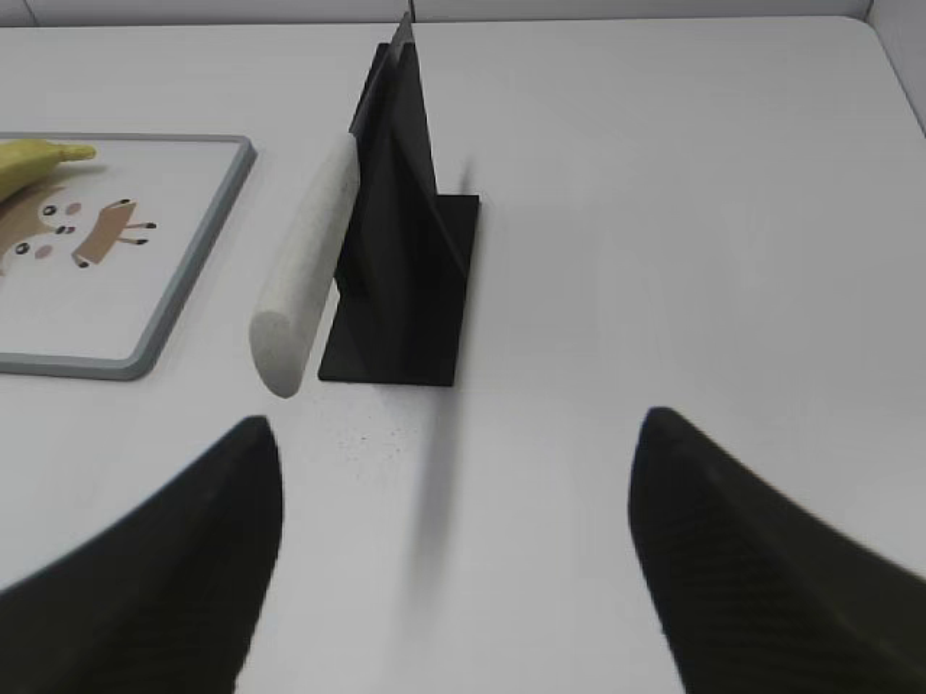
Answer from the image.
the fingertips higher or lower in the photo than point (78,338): lower
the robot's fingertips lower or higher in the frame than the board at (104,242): lower
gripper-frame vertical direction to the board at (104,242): down
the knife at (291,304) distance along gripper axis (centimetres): 12.5
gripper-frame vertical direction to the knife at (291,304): down
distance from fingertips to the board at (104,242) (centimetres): 43.8
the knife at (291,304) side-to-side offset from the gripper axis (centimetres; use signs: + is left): 5.5
